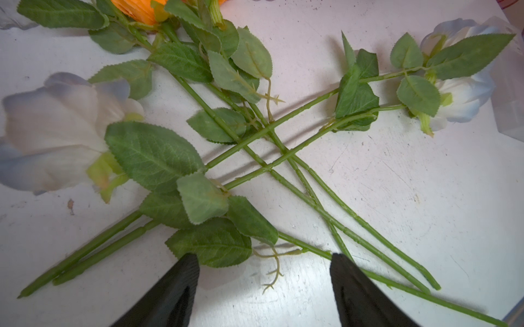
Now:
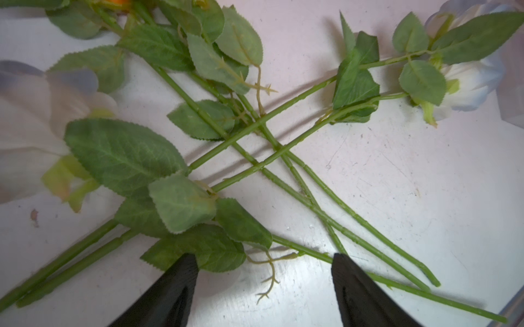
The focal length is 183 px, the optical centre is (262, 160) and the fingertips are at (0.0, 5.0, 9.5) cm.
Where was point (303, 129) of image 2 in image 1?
[307, 136]
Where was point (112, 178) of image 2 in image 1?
[140, 173]
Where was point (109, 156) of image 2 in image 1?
[139, 154]
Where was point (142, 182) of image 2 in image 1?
[165, 178]
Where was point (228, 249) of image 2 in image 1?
[237, 243]
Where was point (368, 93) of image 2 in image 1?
[368, 104]
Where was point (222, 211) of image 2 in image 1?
[233, 208]
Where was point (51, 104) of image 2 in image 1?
[98, 109]
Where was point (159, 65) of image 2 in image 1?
[183, 77]
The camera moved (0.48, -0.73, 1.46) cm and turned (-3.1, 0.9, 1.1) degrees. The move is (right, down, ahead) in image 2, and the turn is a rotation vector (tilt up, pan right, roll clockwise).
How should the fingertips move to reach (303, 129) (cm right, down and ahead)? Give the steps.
Same point in image 1: (307, 136)
Lens distortion: small
Corrected for the turn = (307, 136) rotated by (3.1, -0.9, -1.1) degrees = (304, 125)
Shift in y = 125 - 129 = -4 px, too small to triangulate
Estimated depth ≈ 17.6 cm
Right of the camera ≈ 3.9 cm
Down from the camera ≈ -2.8 cm
From the fingertips = (right, down, depth) - fingertips = (3.9, -2.8, 17.6) - (0.0, 5.0, 9.5) = (3.9, -7.8, 8.1) cm
Would the fingertips close on that exact spot? no
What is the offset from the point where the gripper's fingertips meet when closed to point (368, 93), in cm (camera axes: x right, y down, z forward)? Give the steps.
Same point in image 1: (368, 104)
Lens distortion: small
Corrected for the turn = (368, 104) rotated by (3.1, -0.9, -1.1) degrees = (365, 92)
Shift in x = 365 - 368 = -3 px, too small to triangulate
Estimated depth ≈ 19.8 cm
Right of the camera ≈ 11.5 cm
Down from the camera ≈ -6.9 cm
From the fingertips = (right, down, depth) - fingertips = (11.5, -6.9, 19.8) - (0.0, 5.0, 9.5) = (11.5, -11.9, 10.3) cm
Would the fingertips close on that exact spot? no
